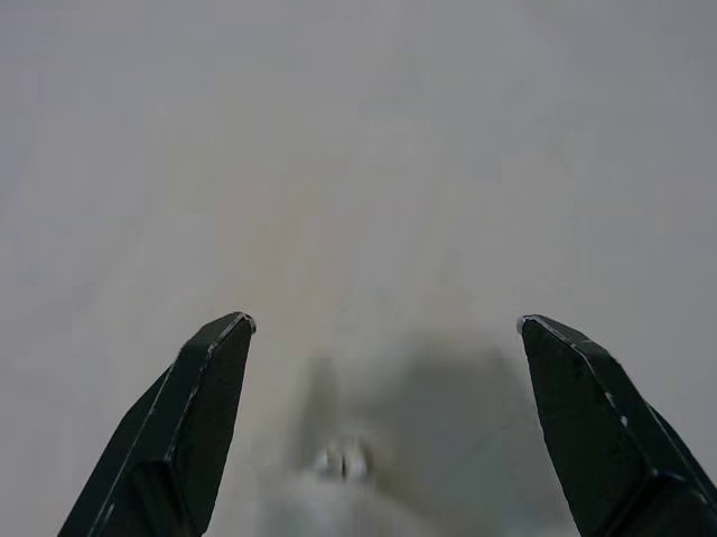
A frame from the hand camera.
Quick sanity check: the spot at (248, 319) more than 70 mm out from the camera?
Yes
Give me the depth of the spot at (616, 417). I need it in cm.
Looks like 7.2 cm.
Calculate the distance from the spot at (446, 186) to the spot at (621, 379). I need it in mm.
They're about 124 mm apart.
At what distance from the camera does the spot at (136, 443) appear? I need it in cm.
Looks like 6.6 cm.
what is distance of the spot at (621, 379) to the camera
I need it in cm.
Around 7.7 cm.
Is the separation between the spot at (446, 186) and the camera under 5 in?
No
